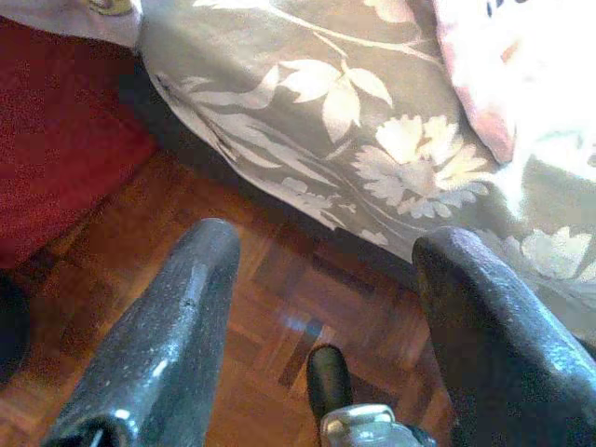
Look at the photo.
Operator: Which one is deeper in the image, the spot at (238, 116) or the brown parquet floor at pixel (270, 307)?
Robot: brown parquet floor at pixel (270, 307)
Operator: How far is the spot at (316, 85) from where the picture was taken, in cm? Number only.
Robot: 29.5
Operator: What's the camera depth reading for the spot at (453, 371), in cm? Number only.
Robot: 8.1
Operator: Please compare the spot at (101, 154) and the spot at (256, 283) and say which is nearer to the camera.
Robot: spot at (101, 154)
